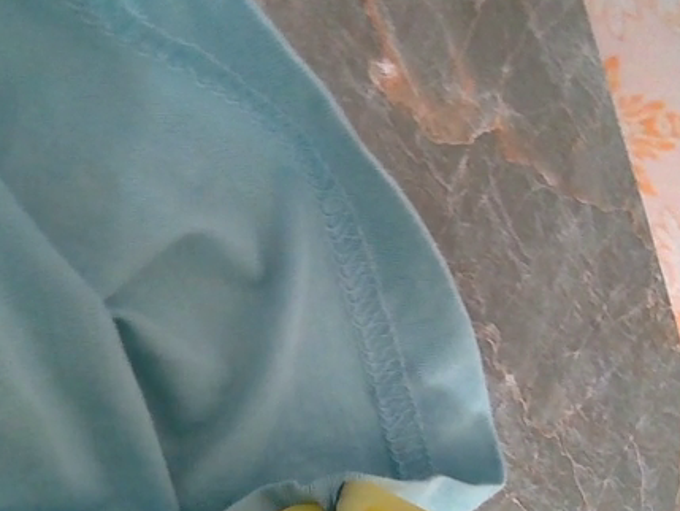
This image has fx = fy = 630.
Could you estimate how far the point at [599, 422] is from the camera?
160 mm
What depth would a depth sensor at the camera report for the point at [100, 311]?
85 mm
How far off is the point at [224, 65] from the point at [584, 113]?
86 mm
Give the depth of the point at [487, 286] relative to the camera.
133 mm
I want to know how far the point at [224, 65] is from the camera.
96 mm
